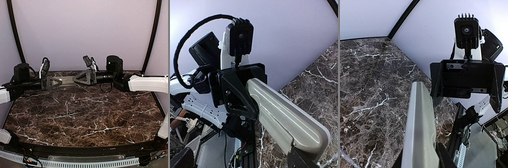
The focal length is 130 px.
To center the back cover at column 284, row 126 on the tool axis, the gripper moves 37 mm to the right and 14 mm up.
